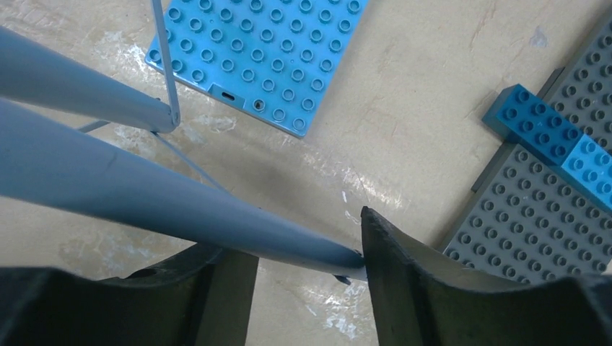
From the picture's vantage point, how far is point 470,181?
0.26m

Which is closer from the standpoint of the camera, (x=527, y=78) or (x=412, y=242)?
(x=412, y=242)

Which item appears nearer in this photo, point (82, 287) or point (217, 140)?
point (82, 287)

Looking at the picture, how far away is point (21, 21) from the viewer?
0.23 m

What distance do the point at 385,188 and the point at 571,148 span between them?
0.473 ft

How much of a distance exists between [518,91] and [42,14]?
1.177ft

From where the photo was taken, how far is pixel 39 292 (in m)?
0.04

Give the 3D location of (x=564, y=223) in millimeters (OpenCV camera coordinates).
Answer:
(206, 37, 252)

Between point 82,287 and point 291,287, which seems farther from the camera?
point 291,287

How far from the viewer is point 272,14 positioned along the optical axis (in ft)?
0.74

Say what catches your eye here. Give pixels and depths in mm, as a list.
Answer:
- grey plate [534, 216]: 249 mm
- blue plate [260, 58]: 226 mm

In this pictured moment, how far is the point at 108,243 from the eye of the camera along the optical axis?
0.24 meters

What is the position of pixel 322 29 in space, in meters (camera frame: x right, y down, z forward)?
(0.008, -0.109, 0.229)

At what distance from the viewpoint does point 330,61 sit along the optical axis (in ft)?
0.75

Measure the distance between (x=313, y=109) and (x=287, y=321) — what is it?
0.17 metres

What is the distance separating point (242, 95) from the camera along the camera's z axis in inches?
8.94

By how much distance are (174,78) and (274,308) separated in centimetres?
19.4

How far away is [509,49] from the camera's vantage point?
26.1cm
